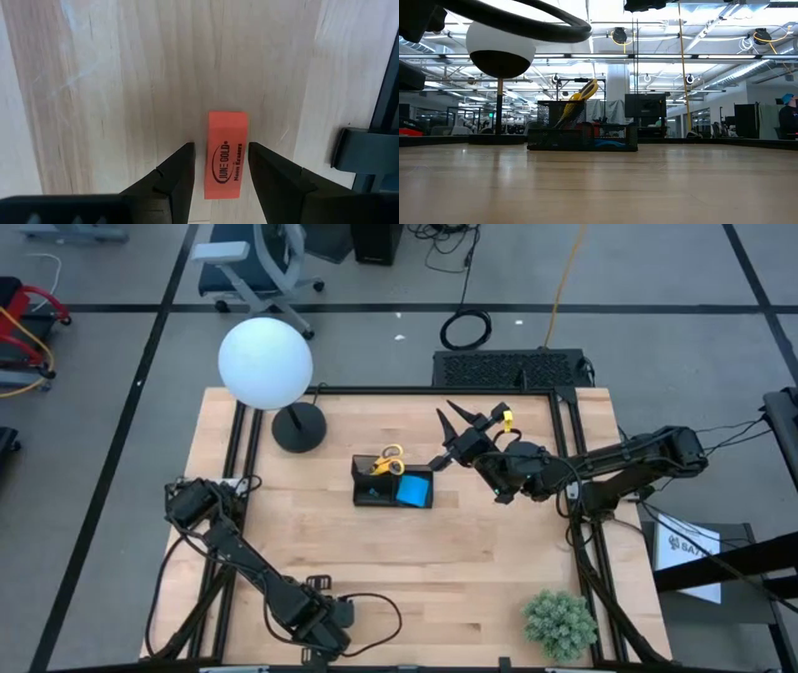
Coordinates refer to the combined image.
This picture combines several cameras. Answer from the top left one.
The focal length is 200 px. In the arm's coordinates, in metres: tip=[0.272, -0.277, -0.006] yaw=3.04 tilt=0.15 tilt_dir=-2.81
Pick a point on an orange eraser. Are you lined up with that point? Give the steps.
Orange eraser: at (225, 154)
Where the gripper would land: (219, 149)
Gap right in the picture: about 0.002 m
Gap up in the picture: about -0.003 m
Picture right, in the arm's axes = (cos(yaw), sin(yaw)) = (cos(3.04), sin(3.04)) = (-0.995, 0.101)
Picture up, in the arm's axes = (-sin(yaw), cos(yaw)) = (-0.101, -0.995)
Move = gap right * picture right + gap up * picture up = 0.002 * (-0.995, 0.101) + (-0.003) * (-0.101, -0.995) = (-0.002, 0.003) m
Goal = tip + move = (0.272, -0.277) + (-0.002, 0.003) = (0.270, -0.274) m
Distance to move = sqrt((-0.002)^2 + 0.003^2) = 0.004 m
Lined up (within 0.02 m)? 0.004 < 0.02, so yes
